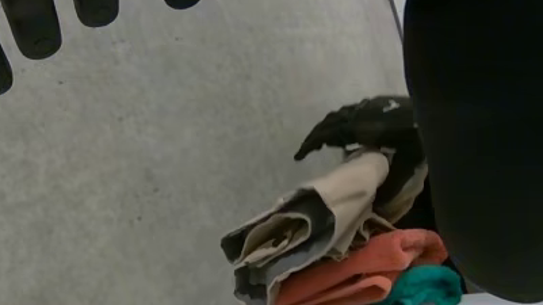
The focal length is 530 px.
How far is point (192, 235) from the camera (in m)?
1.044
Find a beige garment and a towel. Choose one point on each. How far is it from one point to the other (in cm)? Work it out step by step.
Beige garment: at (327, 217), depth ≈ 52.4 cm
Towel: at (356, 281), depth ≈ 55.8 cm
Difference in the image plane ≈ 7.8 cm
Depth difference = 55.8 - 52.4 = 3.4 cm
Straight-line distance = √(difference in the image plane² + depth difference²) = √(7.8² + 3.4²) = 8.5 cm
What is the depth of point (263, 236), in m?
0.556
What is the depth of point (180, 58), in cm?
112.9
